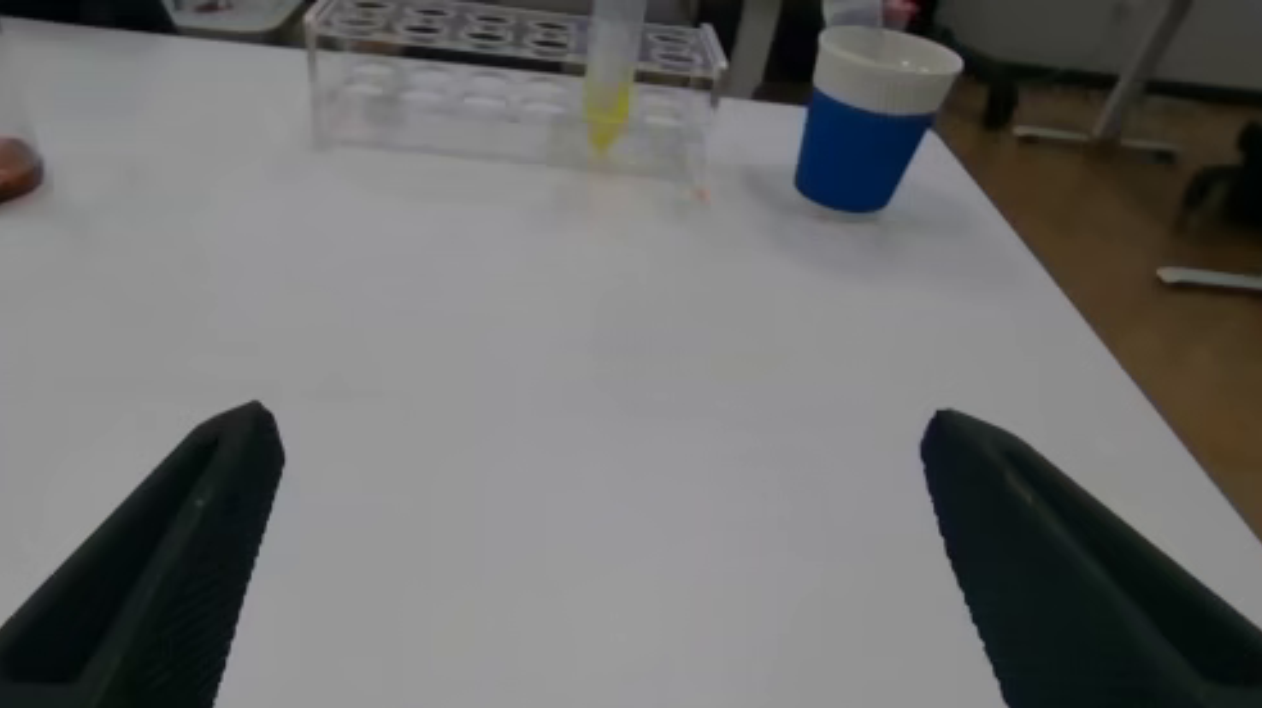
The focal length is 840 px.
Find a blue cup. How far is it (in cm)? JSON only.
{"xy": [886, 75], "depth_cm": 43.5}
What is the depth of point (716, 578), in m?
0.288
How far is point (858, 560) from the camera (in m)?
0.301
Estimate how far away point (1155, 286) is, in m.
2.043
